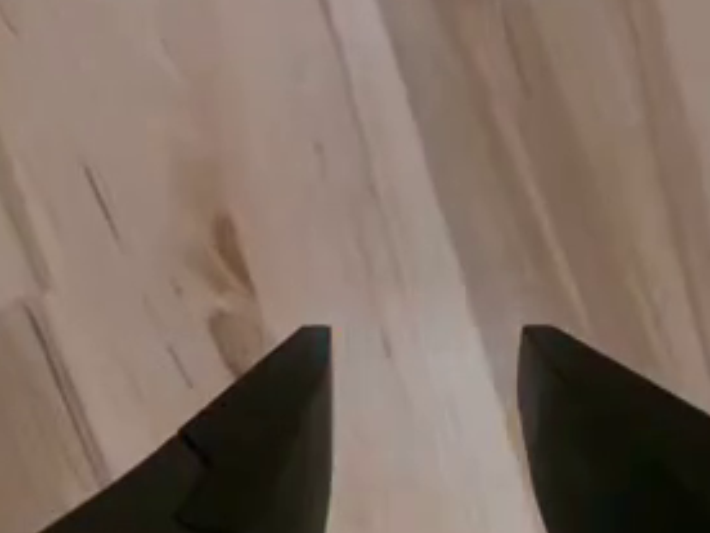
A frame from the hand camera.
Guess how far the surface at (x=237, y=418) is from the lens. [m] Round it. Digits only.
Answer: 0.08
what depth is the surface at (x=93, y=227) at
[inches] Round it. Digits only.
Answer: 7
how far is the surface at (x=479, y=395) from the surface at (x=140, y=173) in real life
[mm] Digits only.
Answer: 89
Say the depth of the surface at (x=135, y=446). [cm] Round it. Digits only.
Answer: 20
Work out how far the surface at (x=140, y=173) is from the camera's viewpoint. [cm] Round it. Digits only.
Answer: 18
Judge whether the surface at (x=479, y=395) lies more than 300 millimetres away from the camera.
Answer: No.
